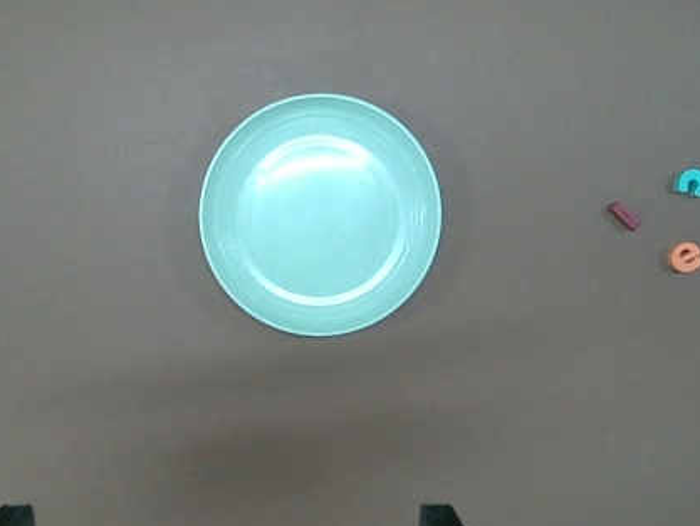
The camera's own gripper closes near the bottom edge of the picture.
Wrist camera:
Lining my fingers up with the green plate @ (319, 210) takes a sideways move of 5 cm right.
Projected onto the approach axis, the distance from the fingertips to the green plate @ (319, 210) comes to 39 cm.
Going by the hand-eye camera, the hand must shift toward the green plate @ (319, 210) up.
